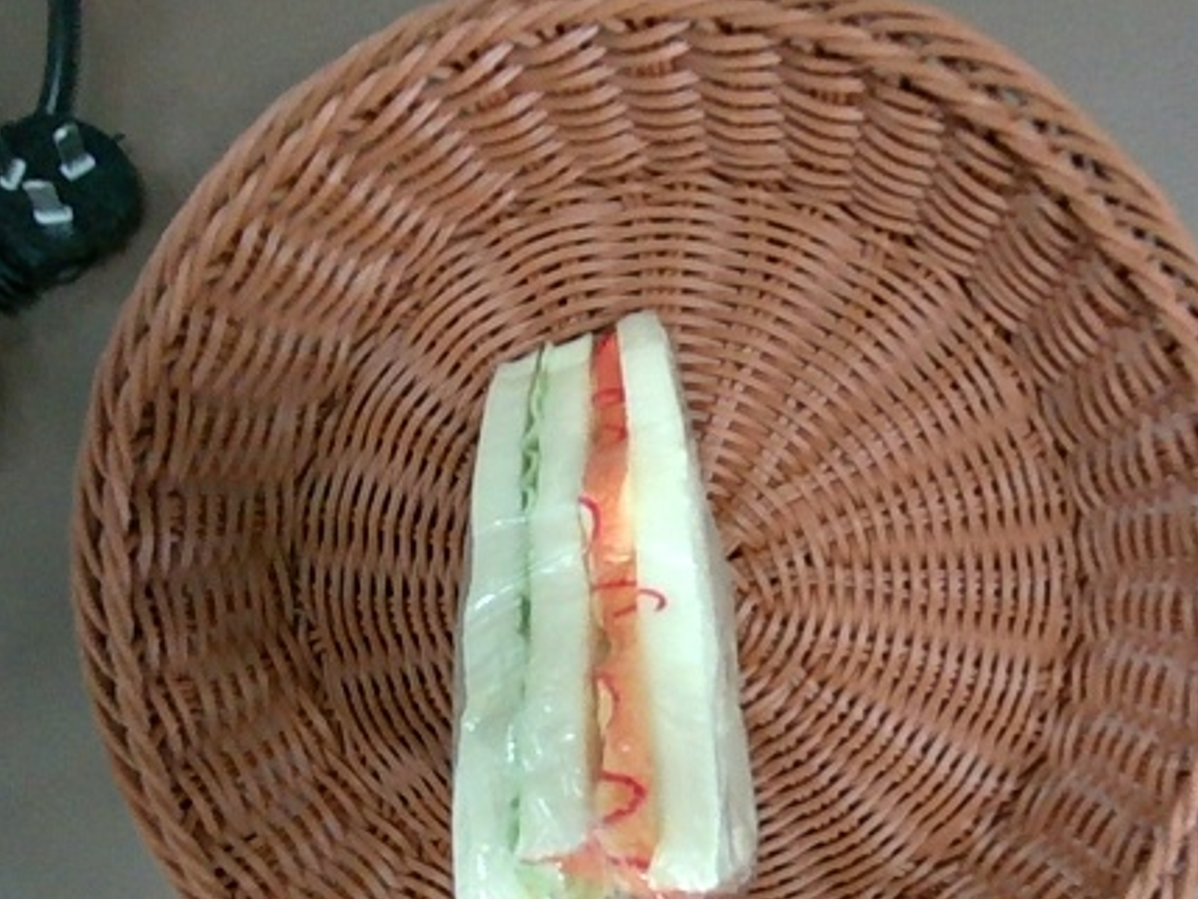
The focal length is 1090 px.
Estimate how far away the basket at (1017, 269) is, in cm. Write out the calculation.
Physical size ~ 28.6 cm
Edges: (186, 897), (1176, 223)
Apparent size = sqrt((1176 - 186)**2 + (897 - 223)**2) = 1198 px
Distance = focal length * physical size / apparent size = 1090 * 28.6 / 1198 = 26.0 cm
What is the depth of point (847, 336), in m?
0.28
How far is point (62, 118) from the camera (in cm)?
28.2
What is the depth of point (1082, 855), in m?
0.28
